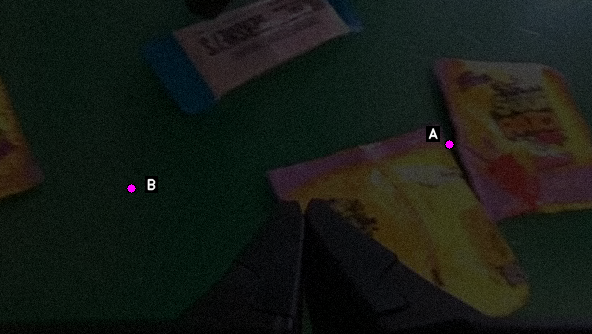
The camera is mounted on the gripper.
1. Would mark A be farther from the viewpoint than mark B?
Yes
